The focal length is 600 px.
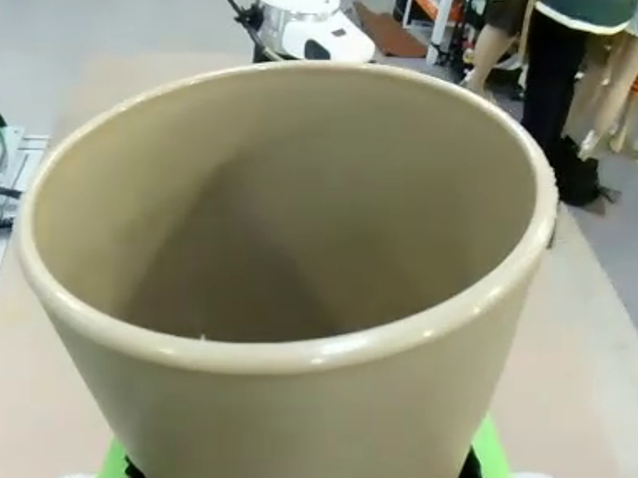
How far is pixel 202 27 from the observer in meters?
2.914

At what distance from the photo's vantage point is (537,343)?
592 mm

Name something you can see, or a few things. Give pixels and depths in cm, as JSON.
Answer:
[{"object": "cup", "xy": [289, 302], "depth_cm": 15.1}]

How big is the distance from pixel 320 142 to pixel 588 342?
186.0 centimetres

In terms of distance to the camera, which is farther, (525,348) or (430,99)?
(525,348)

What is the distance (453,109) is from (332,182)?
34 millimetres

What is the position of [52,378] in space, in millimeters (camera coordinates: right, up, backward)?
(-232, -122, -483)

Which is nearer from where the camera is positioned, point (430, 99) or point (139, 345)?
point (139, 345)

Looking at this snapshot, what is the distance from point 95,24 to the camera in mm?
2822

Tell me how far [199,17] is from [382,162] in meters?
3.177

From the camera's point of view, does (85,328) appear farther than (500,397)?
No

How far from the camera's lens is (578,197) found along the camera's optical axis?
227.8cm

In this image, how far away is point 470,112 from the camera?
0.106 metres

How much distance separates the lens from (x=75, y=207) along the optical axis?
10.0cm

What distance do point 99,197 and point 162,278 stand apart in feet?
0.093

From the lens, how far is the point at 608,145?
8.814 ft

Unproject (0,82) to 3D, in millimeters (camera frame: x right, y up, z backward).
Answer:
(-1397, 690, -2346)

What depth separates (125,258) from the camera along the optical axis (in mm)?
117
